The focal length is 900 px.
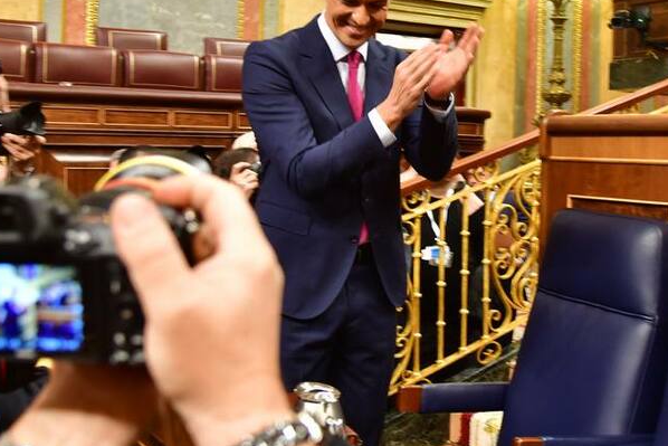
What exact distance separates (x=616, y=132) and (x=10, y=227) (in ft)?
6.54

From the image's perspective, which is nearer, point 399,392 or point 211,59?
point 399,392

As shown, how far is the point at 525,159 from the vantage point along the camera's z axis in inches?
293

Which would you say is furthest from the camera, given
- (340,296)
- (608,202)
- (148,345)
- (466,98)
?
(466,98)

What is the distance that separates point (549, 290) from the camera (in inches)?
81.7

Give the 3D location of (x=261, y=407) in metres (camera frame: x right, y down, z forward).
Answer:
(-0.03, 0.09, 0.47)

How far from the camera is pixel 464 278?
136 inches

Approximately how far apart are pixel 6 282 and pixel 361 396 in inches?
56.9

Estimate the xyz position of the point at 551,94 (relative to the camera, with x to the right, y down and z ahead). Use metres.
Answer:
(1.30, -0.77, 5.24)

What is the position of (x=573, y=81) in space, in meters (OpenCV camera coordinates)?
(2.58, -1.52, 9.38)

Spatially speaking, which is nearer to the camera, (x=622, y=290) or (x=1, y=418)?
(x=1, y=418)

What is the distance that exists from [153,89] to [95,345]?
193 inches

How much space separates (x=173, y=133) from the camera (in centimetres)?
517

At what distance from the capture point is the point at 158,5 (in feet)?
23.8

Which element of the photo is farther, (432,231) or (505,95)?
(505,95)

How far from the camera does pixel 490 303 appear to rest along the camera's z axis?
3.96 metres

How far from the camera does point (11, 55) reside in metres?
5.63

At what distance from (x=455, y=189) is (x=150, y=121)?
2234 mm

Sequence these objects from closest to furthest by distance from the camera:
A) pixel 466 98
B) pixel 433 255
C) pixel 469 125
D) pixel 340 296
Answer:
pixel 340 296 → pixel 433 255 → pixel 469 125 → pixel 466 98

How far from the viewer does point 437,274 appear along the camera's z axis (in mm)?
3888

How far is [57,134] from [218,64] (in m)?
1.61

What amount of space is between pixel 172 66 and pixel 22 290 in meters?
5.73

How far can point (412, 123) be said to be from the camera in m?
1.90
